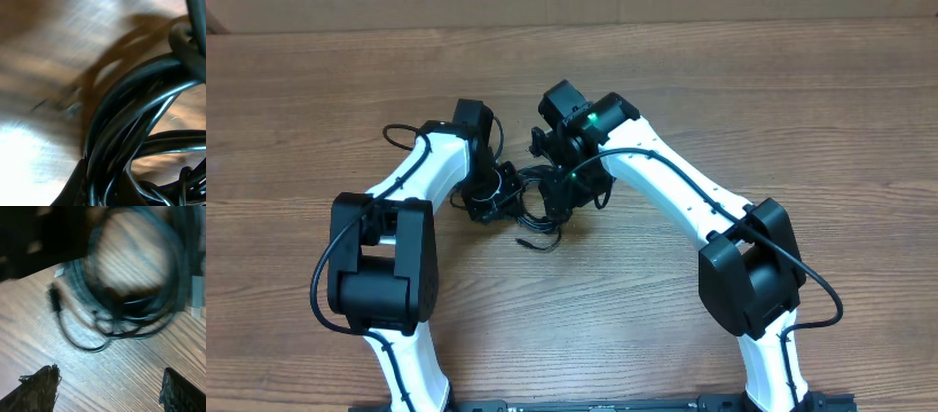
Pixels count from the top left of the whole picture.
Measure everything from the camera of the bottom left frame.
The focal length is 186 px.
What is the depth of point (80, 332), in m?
0.20
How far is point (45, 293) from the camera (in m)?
0.20
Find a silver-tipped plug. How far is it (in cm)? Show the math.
Pixel: (196, 295)
Edges: (196, 317), (198, 276)
Size in the image = √((198 - 196)² + (317 - 276)²) = 41 px
Physical size ≈ 3.6 cm
Depth = focal length × physical size / size in the image = 186 × 3.6 / 41 = 16.3 cm
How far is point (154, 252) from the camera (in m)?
0.15
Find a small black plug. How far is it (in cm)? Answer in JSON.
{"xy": [53, 297], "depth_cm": 19.4}
